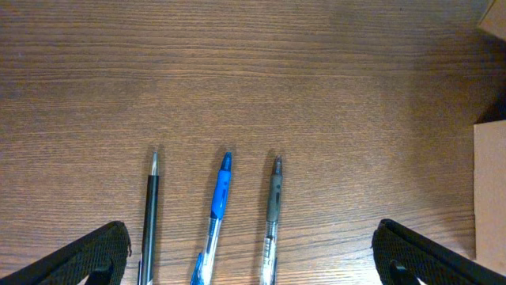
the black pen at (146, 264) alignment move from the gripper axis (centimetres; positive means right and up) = [-8.8, -11.1]
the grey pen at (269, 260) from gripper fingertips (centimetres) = 14.3
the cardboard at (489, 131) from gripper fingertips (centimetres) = 26.8
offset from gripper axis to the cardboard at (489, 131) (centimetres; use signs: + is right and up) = [22.1, -2.2]
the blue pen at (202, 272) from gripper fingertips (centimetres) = 14.9
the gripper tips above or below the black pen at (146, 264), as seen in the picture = above
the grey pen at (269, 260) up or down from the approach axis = down
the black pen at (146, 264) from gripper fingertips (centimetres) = 16.1
